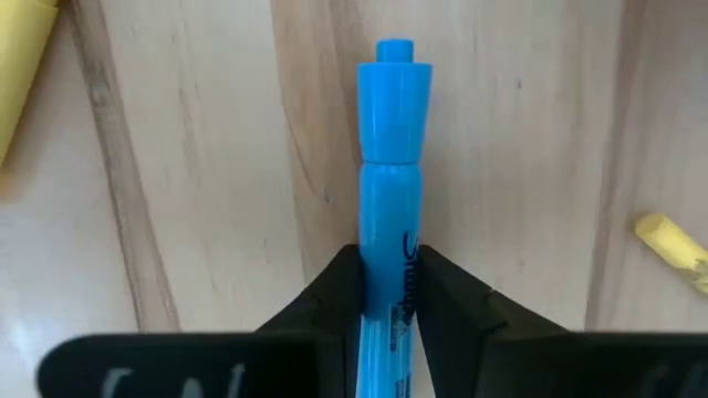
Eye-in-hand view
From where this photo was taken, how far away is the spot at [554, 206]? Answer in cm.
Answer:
The camera is 10.9 cm from the spot at [554, 206].
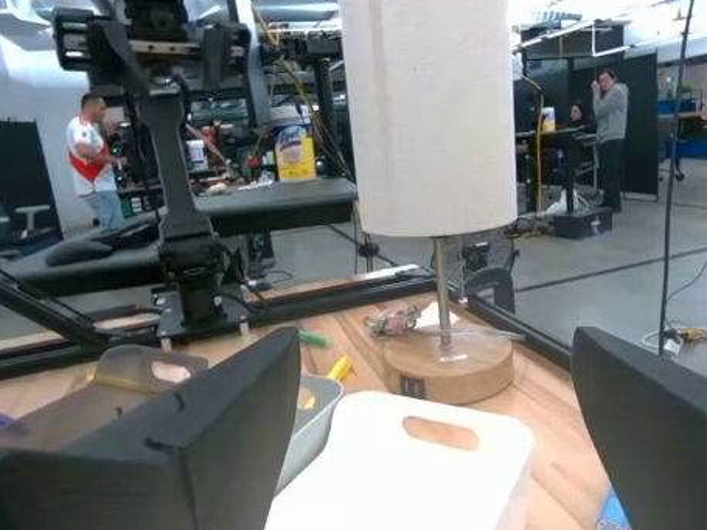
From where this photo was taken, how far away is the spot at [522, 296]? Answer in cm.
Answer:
The camera is 334.4 cm from the spot at [522, 296].
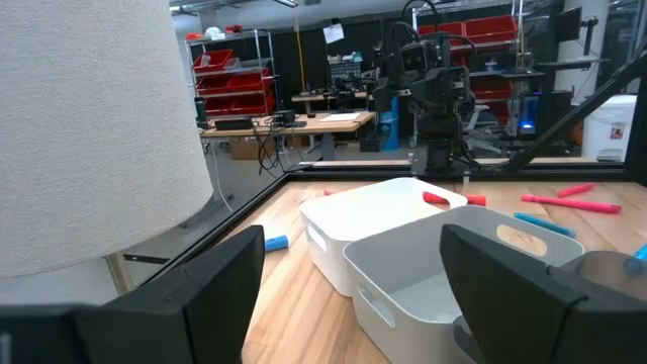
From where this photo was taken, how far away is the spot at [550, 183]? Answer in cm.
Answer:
The camera is 65.8 cm from the spot at [550, 183].
